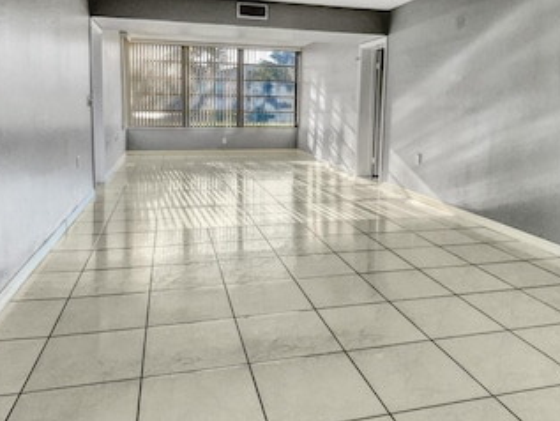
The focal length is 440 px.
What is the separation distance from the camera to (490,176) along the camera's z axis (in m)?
4.03

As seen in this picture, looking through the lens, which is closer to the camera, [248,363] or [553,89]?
[248,363]

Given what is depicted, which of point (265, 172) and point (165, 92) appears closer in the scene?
point (265, 172)

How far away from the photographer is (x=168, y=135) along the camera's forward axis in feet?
30.6

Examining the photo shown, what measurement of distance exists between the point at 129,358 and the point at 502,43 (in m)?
3.74

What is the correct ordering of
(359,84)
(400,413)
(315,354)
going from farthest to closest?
(359,84) → (315,354) → (400,413)

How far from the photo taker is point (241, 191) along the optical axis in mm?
5645

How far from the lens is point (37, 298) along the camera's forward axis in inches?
103

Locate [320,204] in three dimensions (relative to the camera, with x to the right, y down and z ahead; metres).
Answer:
(0.46, -0.11, 5.04)

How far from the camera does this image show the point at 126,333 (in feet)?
7.34

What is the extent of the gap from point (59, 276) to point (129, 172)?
4237 millimetres

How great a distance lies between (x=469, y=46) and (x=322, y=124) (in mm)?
4330

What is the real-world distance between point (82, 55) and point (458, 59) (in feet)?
12.7

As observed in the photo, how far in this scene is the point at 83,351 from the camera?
2.08 metres

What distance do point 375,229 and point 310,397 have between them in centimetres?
247

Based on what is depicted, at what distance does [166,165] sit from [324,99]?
3126 millimetres

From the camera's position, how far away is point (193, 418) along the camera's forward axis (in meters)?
1.68

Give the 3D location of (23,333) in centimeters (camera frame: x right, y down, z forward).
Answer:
(-122, 56, 223)

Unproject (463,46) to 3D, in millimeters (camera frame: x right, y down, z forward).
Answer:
(1829, -1644, 4201)

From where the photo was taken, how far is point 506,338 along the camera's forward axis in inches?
87.4

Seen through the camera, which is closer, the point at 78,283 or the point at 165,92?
the point at 78,283

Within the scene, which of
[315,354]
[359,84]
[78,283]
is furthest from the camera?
[359,84]

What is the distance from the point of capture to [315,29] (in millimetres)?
5525
